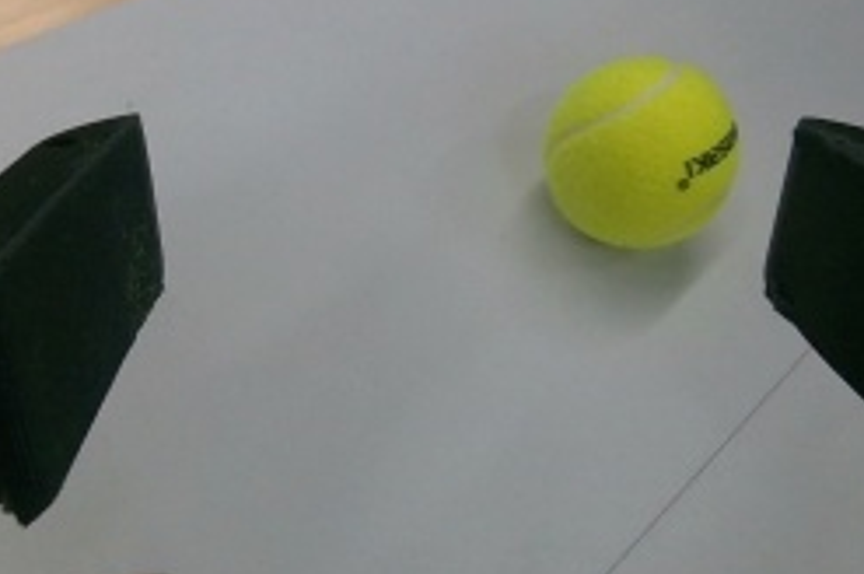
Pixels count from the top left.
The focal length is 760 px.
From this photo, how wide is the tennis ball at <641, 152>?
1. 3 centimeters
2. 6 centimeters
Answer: 2.
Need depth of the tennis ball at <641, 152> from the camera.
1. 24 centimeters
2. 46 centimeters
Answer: 1.
